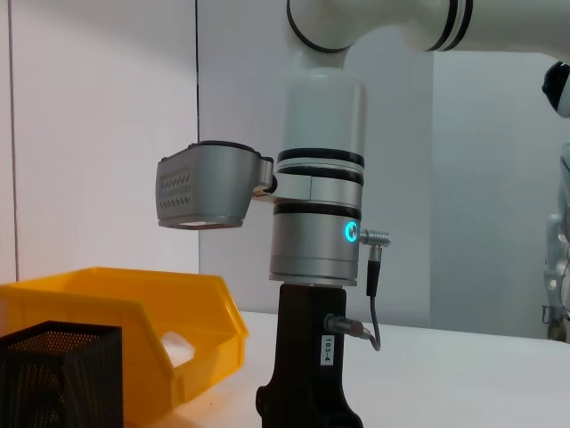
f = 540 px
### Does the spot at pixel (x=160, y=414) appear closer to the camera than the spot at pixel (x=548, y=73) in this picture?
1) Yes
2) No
1) Yes

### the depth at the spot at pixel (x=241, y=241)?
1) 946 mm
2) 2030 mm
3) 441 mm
1) 946 mm

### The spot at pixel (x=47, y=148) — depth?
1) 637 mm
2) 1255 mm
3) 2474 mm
1) 637 mm

